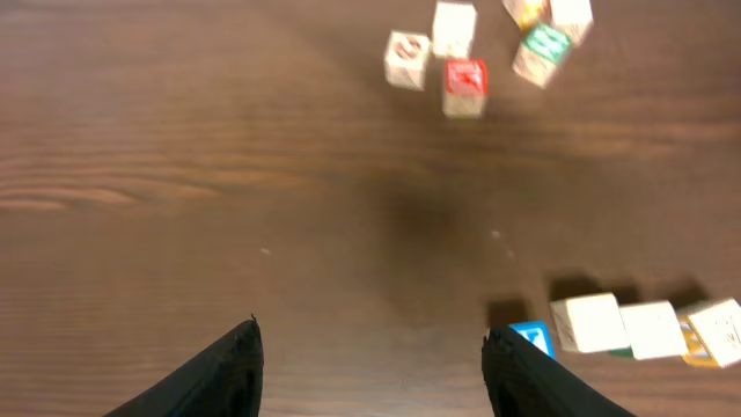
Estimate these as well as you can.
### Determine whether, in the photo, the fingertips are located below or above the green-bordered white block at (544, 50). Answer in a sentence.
In the photo, the fingertips are below the green-bordered white block at (544, 50).

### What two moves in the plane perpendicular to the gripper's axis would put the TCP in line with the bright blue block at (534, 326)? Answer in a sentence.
The alignment correction needed for the bright blue block at (534, 326) in the gripper's frame is 0.098 m right and 0.091 m down.

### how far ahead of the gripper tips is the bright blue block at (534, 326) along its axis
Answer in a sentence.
The approach-axis offset between the TCP and the bright blue block at (534, 326) is 0.102 m.

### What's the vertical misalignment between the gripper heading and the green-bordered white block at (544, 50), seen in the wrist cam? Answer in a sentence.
The up/down move of the end effector in its own frame that lines it up with the green-bordered white block at (544, 50) is 0.055 m up.

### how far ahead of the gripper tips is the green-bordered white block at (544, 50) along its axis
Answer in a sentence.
Projected onto the approach axis, the distance from the fingertips to the green-bordered white block at (544, 50) comes to 0.244 m.

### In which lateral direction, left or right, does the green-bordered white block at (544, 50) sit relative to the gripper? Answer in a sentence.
The green-bordered white block at (544, 50) is positioned to the gripper's right.

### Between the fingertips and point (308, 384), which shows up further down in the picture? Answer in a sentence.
Point (308, 384) is further down in the picture.

